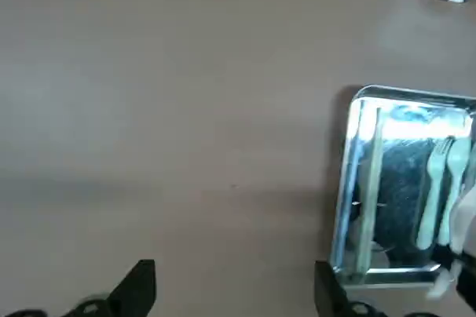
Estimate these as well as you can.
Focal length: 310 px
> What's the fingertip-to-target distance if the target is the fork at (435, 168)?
37.8 cm in a straight line.
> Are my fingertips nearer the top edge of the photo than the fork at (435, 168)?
No.
